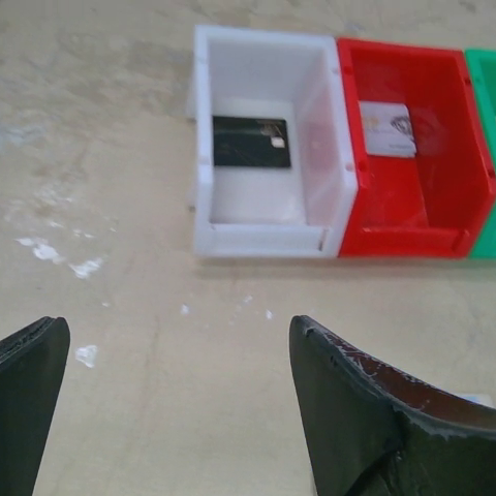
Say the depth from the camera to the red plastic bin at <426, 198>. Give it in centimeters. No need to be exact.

I'd say 42 cm.

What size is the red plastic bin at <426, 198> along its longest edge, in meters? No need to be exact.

Maybe 0.18 m.

